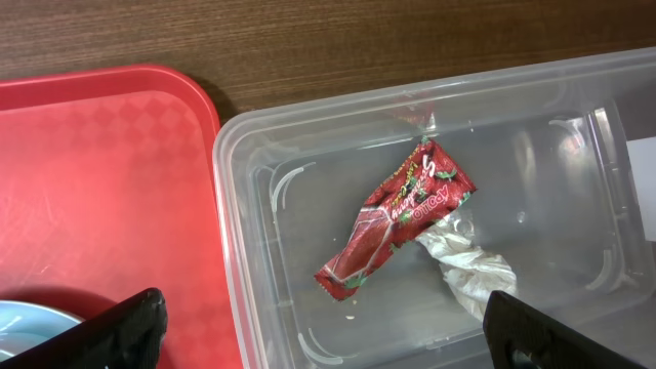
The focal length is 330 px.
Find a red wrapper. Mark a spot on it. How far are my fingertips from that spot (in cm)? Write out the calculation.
Where the fingertips would meet: pixel (324, 305), depth ≈ 9.5 cm
Red wrapper: pixel (395, 221), depth ≈ 24.3 cm
Ahead = object depth − fingertip depth = 24.3 − 9.5 = 14.8 cm
Right of the fingertips ≈ 5.1 cm
Down from the fingertips ≈ -0.7 cm
Total distance = √(ahead² + right² + down²) = √(14.8² + 5.1² + (-0.7)²) = 15.7 cm
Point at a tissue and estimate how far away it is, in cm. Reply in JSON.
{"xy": [466, 268], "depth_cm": 23.8}
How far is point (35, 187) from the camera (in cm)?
22.2
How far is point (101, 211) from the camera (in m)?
0.227
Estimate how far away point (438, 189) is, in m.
0.249
